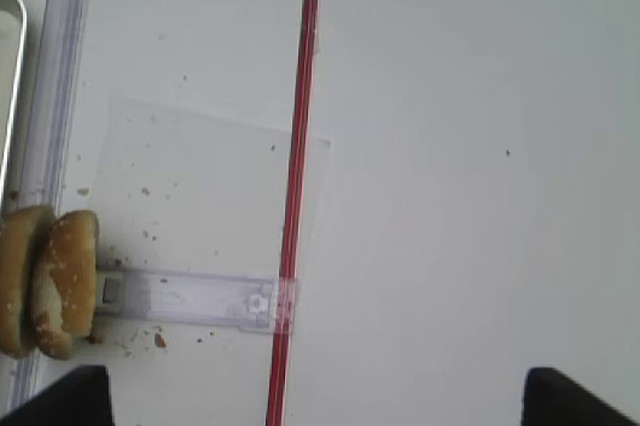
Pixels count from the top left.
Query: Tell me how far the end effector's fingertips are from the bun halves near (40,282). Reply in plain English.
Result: Straight-line range from the fingertips to the bun halves near (40,282): 248 mm.
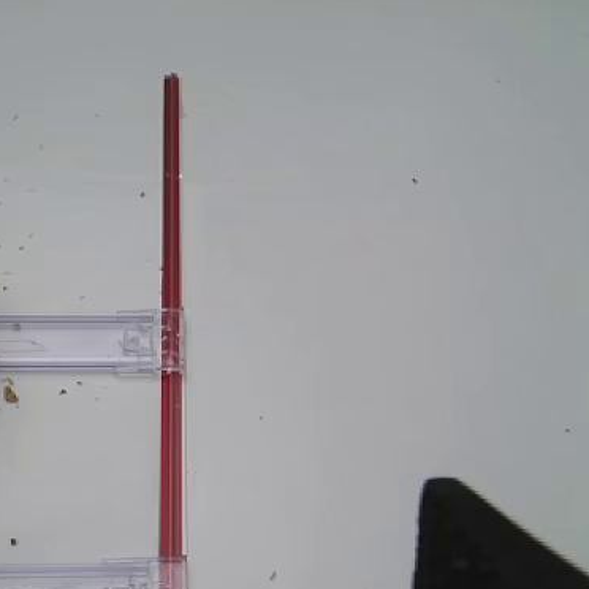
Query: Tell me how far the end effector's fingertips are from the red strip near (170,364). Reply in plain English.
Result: Straight-line range from the fingertips to the red strip near (170,364): 282 mm.
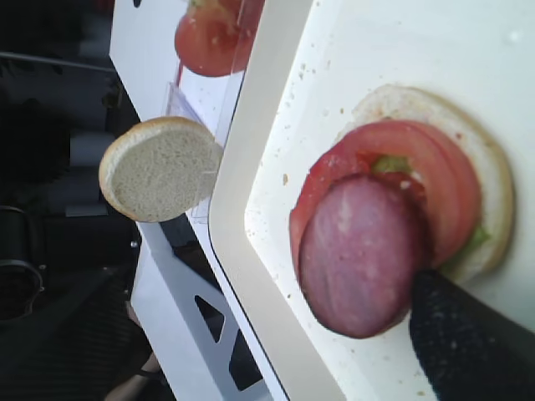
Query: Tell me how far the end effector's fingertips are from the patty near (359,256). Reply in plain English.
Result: Straight-line range from the fingertips to the patty near (359,256): 33 mm.
